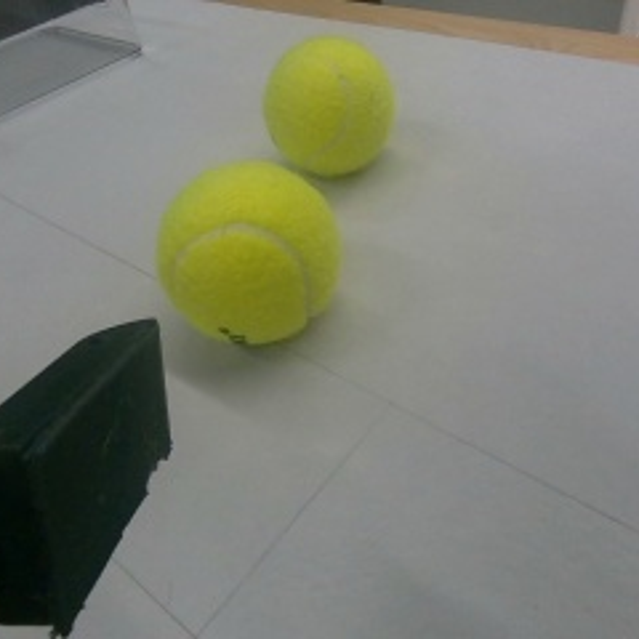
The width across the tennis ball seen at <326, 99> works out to 6.2cm.
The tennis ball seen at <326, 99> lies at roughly 26.5cm from the camera.
